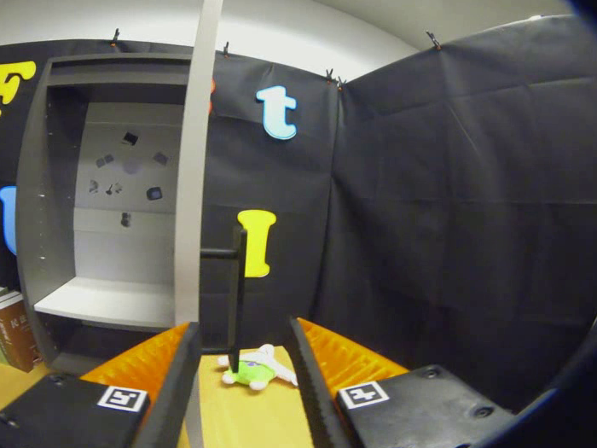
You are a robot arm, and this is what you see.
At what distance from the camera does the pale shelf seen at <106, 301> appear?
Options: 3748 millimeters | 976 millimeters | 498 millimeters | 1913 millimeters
498 millimeters
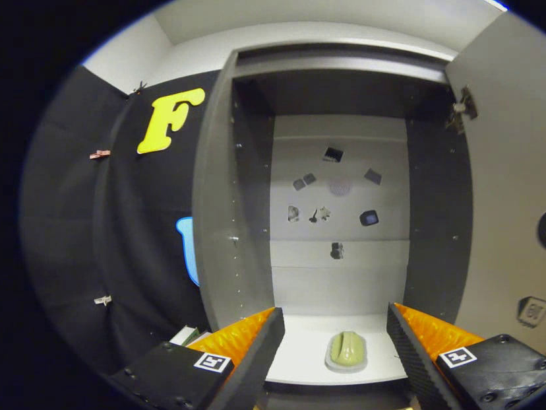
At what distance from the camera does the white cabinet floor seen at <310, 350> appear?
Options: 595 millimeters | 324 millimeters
324 millimeters
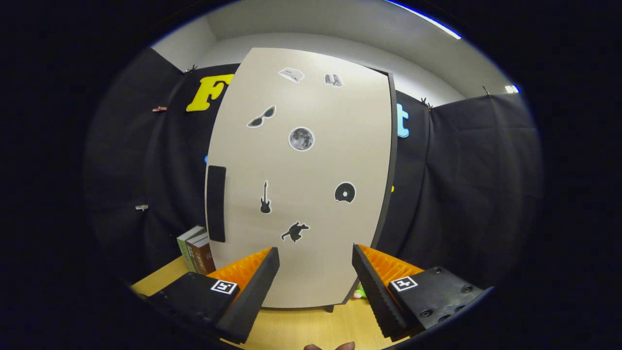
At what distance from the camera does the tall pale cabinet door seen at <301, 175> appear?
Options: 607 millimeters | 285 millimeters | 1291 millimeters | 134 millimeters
285 millimeters
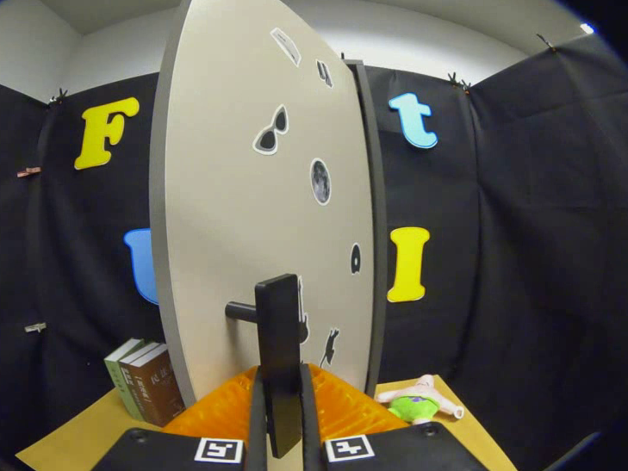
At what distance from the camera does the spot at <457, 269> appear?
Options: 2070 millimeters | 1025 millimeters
1025 millimeters
